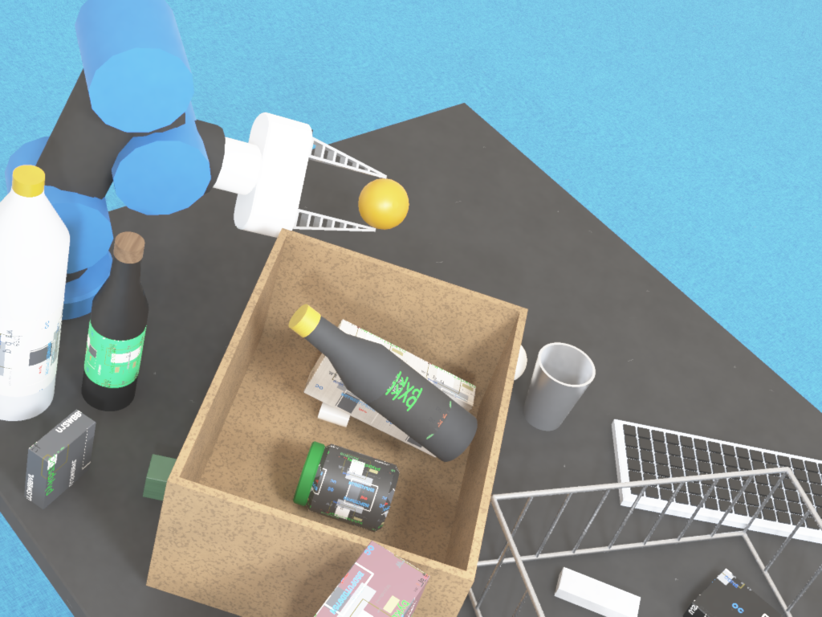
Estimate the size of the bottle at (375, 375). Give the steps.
Real size ≈ 23.6 cm
Opposite edges: (294, 313), (468, 445)
Size in pixels = √((468 − 294)² + (445 − 313)²) = 218 px
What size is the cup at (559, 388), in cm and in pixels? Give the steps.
Real size ≈ 10.8 cm
Opposite edges: (547, 430), (572, 345)
Size in pixels = √((572 − 547)² + (430 − 345)²) = 89 px
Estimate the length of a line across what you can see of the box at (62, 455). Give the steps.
Real size ≈ 9.4 cm
Opposite edges: (25, 488), (95, 427)
Size in pixels = √((95 − 25)² + (488 − 427)²) = 93 px
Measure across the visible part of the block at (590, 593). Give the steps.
Real size ≈ 9.4 cm
Opposite edges: (557, 581), (637, 612)
Size in pixels = √((637 − 557)² + (612 − 581)²) = 86 px
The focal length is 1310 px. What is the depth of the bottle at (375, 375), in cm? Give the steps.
Depth = focal length × real size / size in pixels = 1310 × 23.6 / 218 = 141.8 cm
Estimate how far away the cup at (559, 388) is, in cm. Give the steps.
Depth = focal length × real size / size in pixels = 1310 × 10.8 / 89 = 159.0 cm
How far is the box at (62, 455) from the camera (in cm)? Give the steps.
Depth = focal length × real size / size in pixels = 1310 × 9.4 / 93 = 132.4 cm
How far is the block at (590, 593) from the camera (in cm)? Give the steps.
Depth = focal length × real size / size in pixels = 1310 × 9.4 / 86 = 143.2 cm
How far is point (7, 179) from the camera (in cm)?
152.3
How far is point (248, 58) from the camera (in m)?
3.510
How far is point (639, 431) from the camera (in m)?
1.648
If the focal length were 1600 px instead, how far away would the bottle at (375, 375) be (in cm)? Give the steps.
Depth = focal length × real size / size in pixels = 1600 × 23.6 / 218 = 173.2 cm
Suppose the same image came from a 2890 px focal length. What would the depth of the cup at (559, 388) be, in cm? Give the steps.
Depth = focal length × real size / size in pixels = 2890 × 10.8 / 89 = 350.7 cm
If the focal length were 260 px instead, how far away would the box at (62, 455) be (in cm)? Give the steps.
Depth = focal length × real size / size in pixels = 260 × 9.4 / 93 = 26.3 cm
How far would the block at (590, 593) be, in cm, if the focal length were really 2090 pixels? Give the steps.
Depth = focal length × real size / size in pixels = 2090 × 9.4 / 86 = 228.4 cm
